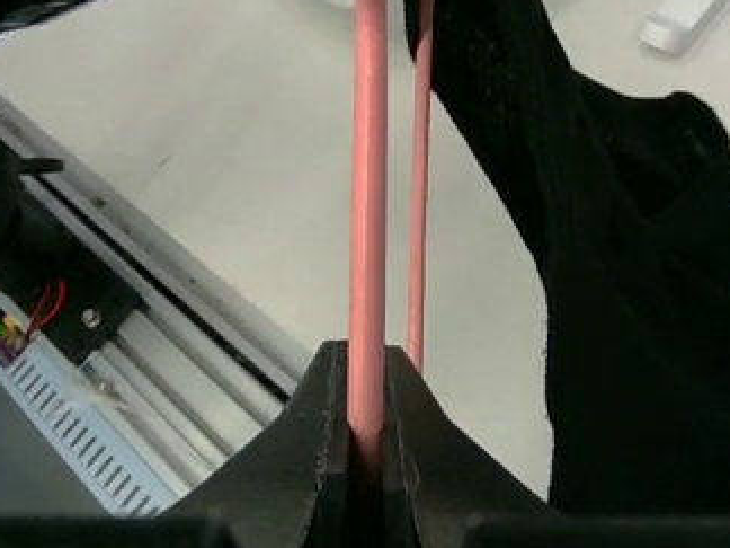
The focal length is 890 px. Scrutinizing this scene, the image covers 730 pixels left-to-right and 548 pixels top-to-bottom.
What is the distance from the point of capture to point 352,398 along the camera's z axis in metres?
0.11

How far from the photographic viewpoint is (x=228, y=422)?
0.60 m

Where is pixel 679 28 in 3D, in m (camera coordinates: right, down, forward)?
(0.209, -0.163, 0.576)

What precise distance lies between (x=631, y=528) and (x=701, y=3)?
618mm

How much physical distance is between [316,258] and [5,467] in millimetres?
274

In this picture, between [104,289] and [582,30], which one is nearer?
[582,30]

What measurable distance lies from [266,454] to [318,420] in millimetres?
11

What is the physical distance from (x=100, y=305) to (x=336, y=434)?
60.1 centimetres

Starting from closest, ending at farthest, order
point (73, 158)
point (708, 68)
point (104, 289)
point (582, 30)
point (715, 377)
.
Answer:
point (715, 377)
point (708, 68)
point (582, 30)
point (104, 289)
point (73, 158)

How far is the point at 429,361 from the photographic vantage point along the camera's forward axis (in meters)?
0.57

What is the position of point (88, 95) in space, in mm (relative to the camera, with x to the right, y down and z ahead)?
(-244, -158, 777)

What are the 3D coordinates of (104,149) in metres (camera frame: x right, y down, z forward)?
(-0.220, -0.105, 0.744)

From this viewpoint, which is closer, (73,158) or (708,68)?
(708,68)

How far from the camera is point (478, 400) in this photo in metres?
0.55

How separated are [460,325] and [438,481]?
486 millimetres

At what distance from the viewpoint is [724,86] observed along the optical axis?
572mm

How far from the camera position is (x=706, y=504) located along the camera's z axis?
18.23 inches

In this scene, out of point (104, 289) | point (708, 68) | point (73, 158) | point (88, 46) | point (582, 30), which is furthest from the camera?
point (88, 46)

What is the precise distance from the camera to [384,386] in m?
0.12

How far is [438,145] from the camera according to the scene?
63.0 cm

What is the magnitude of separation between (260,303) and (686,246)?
28.8 centimetres

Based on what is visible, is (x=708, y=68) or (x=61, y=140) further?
(x=61, y=140)

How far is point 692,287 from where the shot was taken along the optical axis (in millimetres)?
506
